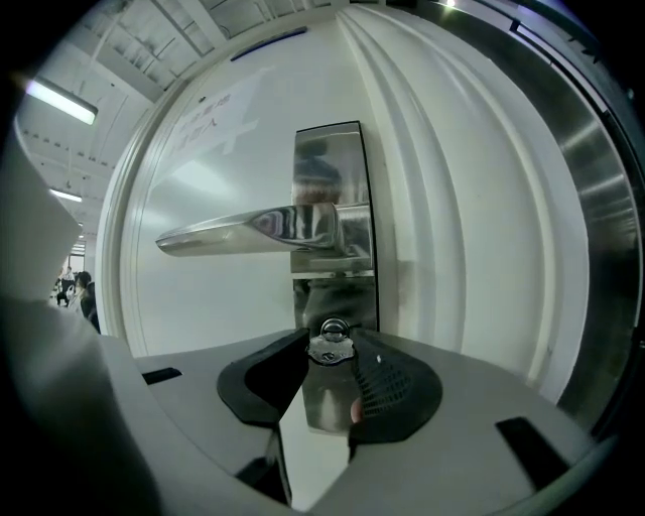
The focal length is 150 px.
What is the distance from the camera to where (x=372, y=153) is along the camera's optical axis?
0.127m

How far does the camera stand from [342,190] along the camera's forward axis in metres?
0.125

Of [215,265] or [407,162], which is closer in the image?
[407,162]

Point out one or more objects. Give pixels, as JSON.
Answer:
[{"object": "key", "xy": [330, 343]}]

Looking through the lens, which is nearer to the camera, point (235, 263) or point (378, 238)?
point (378, 238)

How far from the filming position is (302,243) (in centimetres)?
6.8

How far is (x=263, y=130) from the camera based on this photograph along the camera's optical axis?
165 mm

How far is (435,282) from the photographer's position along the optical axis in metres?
0.085

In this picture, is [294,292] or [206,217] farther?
[206,217]

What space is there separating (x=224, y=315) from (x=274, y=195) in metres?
0.145

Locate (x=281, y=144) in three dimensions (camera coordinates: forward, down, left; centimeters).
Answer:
(15.5, -13.2, 5.1)

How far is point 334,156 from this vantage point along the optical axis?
5.19 inches

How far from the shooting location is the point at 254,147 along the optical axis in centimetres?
16.3

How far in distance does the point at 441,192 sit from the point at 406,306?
8.5 cm

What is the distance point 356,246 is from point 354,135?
0.116m

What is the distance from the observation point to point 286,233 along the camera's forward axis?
0.217 ft

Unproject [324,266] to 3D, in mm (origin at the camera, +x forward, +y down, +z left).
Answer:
(120, 9, 0)

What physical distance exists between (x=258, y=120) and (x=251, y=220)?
22.1 cm
